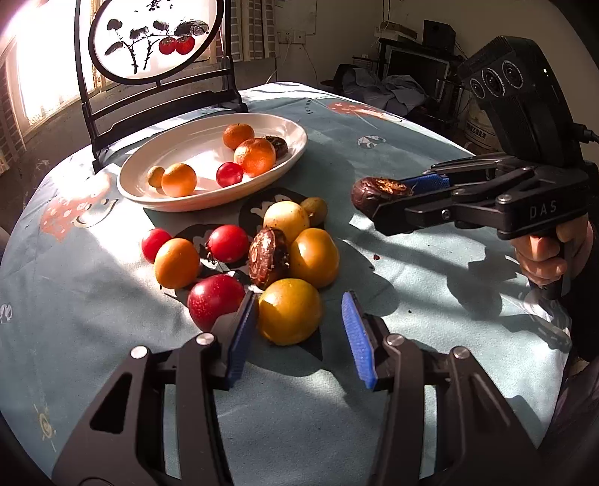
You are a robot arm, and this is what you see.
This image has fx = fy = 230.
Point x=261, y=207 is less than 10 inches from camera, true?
Yes
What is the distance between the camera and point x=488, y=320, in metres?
0.131 metres
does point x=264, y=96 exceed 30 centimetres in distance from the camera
Yes
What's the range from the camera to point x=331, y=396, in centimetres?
11.0 centimetres
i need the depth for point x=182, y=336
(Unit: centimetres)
13.2 centimetres
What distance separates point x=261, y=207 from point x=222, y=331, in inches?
5.9 inches
